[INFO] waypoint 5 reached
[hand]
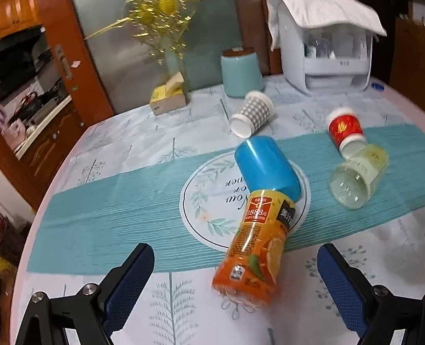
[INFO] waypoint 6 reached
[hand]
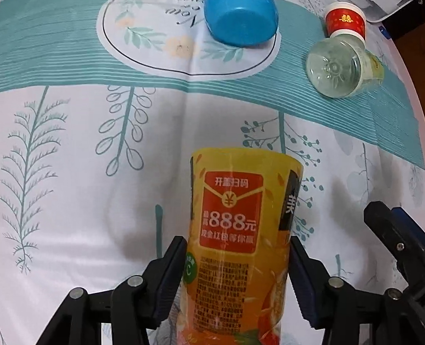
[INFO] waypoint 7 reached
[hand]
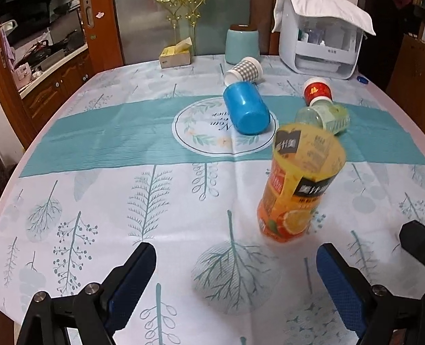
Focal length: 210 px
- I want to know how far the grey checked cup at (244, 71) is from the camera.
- 46.0 cm or so.
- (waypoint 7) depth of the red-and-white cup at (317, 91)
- The camera is 38.5 cm from the red-and-white cup at (317, 91).
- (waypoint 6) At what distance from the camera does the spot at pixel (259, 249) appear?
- 8.3 cm.
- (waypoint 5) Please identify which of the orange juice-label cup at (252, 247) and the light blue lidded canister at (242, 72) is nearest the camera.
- I'd say the orange juice-label cup.
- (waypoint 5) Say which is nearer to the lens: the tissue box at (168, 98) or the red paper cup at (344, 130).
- The red paper cup.
